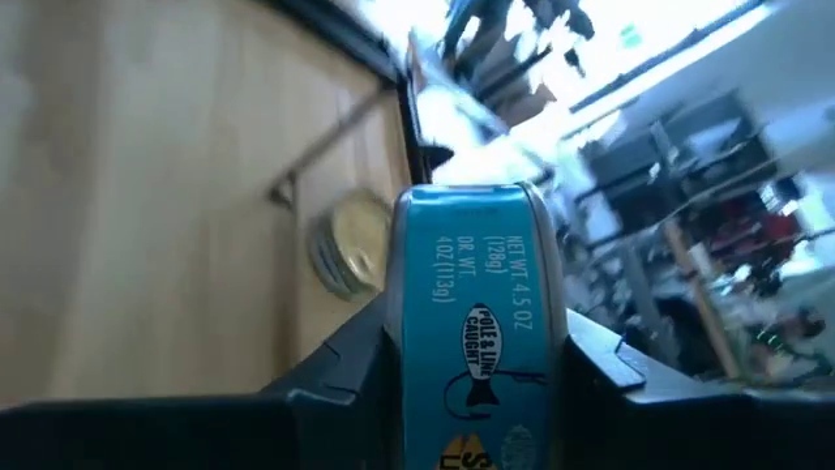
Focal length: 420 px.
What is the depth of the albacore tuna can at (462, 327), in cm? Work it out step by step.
Actual size ≈ 3.4 cm
Opposite edges: (386, 327), (566, 327)
Size in pixels = 566 − 386 = 180 px
Depth = focal length × actual size ÷ size in pixels = 420 × 3.4 ÷ 180 = 7.9 cm
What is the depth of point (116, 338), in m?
0.241
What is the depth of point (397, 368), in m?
0.077
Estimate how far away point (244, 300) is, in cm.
31.1
